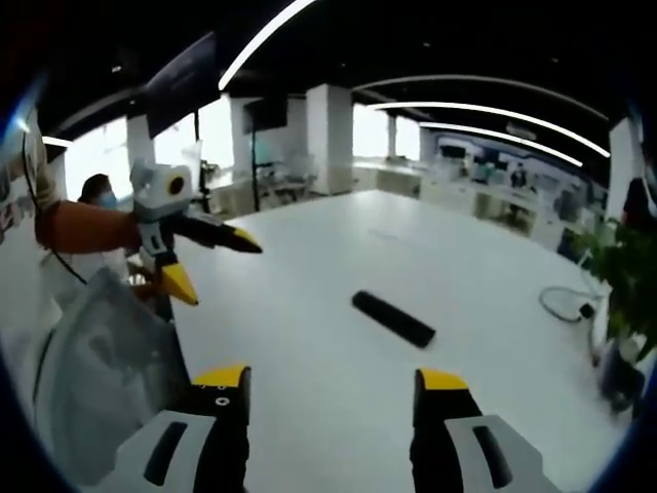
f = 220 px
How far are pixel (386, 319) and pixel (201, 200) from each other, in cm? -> 95.7
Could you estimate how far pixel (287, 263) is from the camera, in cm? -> 49.1
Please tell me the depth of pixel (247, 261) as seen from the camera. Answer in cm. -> 49.9
